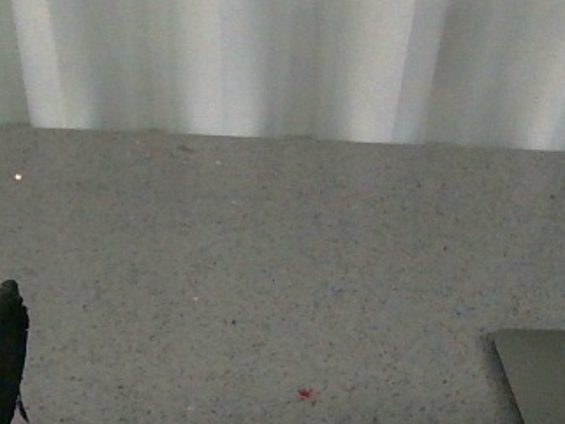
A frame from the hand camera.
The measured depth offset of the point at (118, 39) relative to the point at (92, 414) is 22.0 centimetres.
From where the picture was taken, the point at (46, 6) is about 54.9 centimetres away.
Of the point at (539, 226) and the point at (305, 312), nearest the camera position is the point at (305, 312).
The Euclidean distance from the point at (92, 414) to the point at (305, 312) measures 14.8 centimetres.
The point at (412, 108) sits 62.8 centimetres from the camera.
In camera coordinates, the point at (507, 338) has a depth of 44.6 centimetres.
